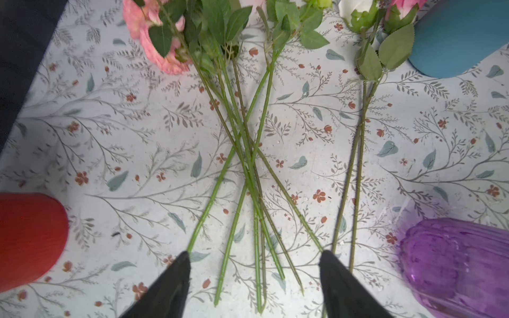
Suppose the pink rose near (168, 64) was accidentally set down in the matte teal cylinder near (462, 31)'s spot. To return it, should it go right or left in this view?
Answer: Left
If you extend the line from the matte teal cylinder near (462, 31) through the pink rose near (168, 64) beyond the pink rose near (168, 64), does it keep heading right or left horizontally?
Answer: Left
